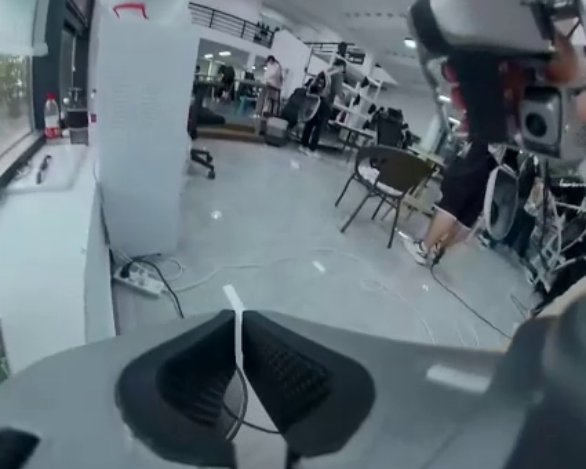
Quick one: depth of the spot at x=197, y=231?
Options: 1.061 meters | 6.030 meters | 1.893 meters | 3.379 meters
1.061 meters
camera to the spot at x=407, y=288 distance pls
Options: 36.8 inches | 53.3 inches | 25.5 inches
53.3 inches
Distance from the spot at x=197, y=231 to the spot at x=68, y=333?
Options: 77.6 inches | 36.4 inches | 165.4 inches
36.4 inches
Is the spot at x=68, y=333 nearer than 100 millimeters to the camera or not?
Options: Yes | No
No
